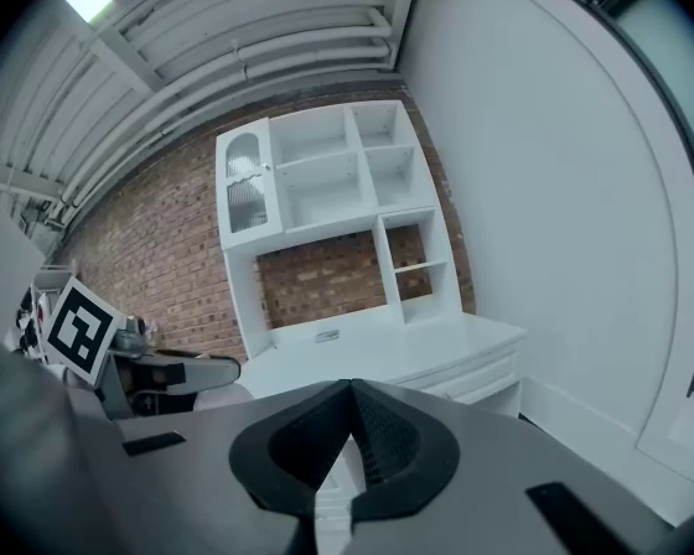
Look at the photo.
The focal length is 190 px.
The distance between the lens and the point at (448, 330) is 0.602 m.
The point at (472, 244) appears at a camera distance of 0.994 m.
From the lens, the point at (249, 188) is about 0.750 m away.
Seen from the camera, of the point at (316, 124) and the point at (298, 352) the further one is the point at (316, 124).
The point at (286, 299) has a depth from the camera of 1.061 m.
